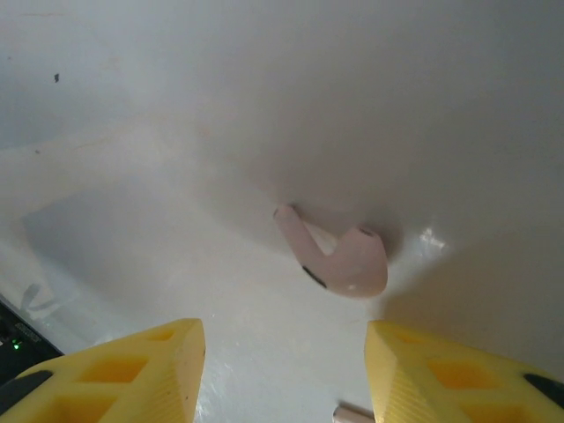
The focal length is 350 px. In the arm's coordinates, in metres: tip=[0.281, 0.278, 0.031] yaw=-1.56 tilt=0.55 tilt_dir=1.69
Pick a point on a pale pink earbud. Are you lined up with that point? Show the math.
Pale pink earbud: at (339, 260)
Going straight down, the gripper lands at: (312, 299)
Offset right in the picture ~ 0.011 m
Offset up in the picture ~ 0.026 m
Picture right, in the arm's axes = (cos(yaw), sin(yaw)) = (cos(-1.56), sin(-1.56)) = (0.011, -1.000)
Picture up, in the arm's axes = (-sin(yaw), cos(yaw)) = (1.000, 0.011)
Move = offset right * picture right + offset up * picture up = 0.011 * (0.011, -1.000) + 0.026 * (1.000, 0.011) = (0.026, -0.011) m
Target = tip + move = (0.281, 0.278) + (0.026, -0.011) = (0.307, 0.267) m
Distance to move = sqrt(0.026**2 + (-0.011)**2) = 0.028 m
Lined up (within 0.02 m)? 0.028 >= 0.02, so no
